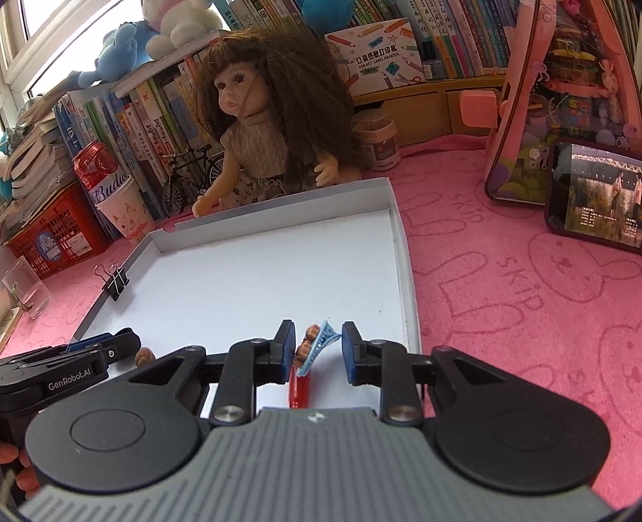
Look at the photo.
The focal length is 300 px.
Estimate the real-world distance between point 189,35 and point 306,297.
around 16.6 inches
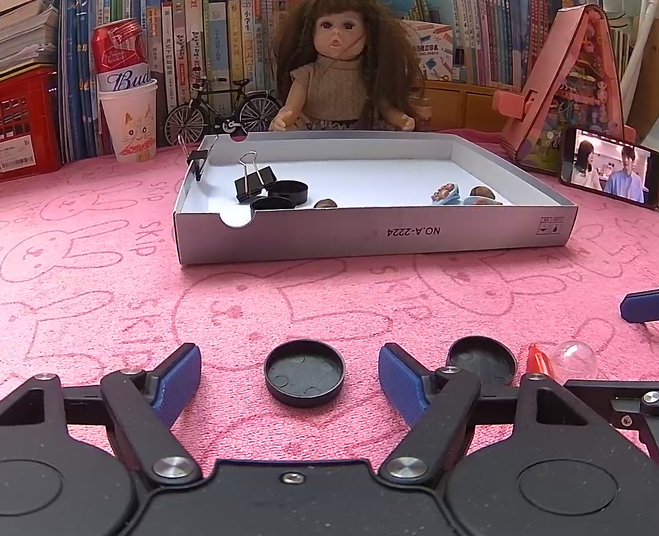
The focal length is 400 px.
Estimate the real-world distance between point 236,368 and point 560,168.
around 18.7 inches
